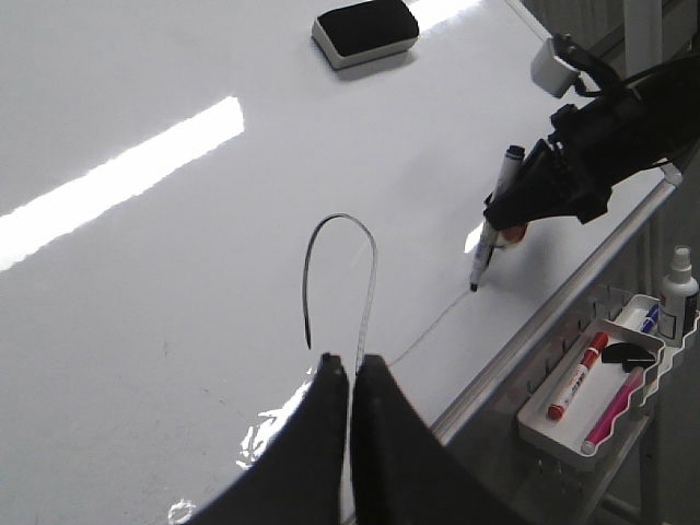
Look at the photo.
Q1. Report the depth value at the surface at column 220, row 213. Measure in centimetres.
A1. Approximately 41.3 centimetres

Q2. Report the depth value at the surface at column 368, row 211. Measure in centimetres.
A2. Approximately 46.7 centimetres

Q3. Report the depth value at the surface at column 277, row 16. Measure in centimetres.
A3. Approximately 52.5 centimetres

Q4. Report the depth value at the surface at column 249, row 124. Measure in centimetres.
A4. Approximately 46.1 centimetres

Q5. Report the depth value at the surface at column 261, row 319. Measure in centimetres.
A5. Approximately 39.0 centimetres

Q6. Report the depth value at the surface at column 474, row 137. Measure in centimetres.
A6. Approximately 55.4 centimetres

